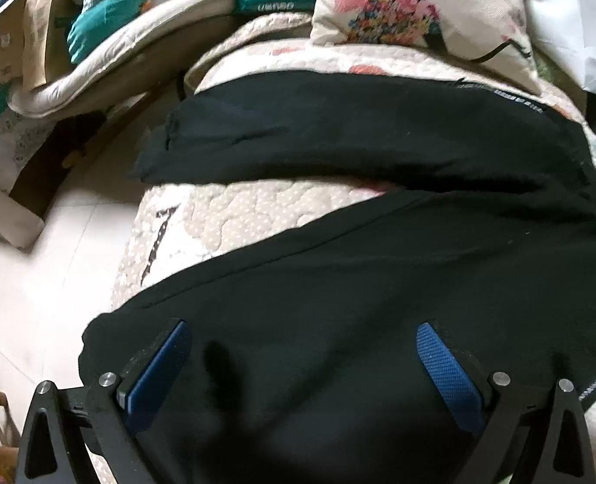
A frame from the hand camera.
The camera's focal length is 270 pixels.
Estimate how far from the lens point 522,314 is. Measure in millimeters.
120

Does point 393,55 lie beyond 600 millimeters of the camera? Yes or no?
No.

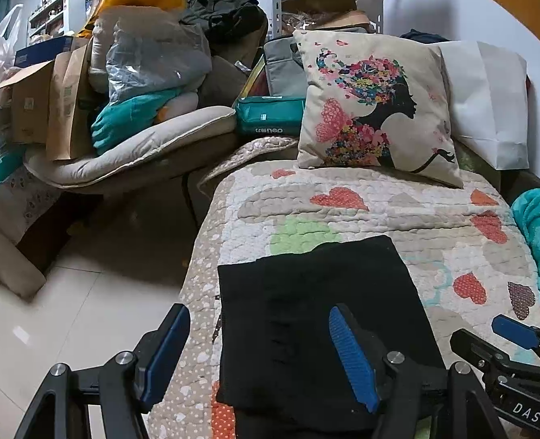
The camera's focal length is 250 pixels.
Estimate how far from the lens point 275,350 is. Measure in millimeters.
166

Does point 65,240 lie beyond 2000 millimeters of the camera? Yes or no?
No.

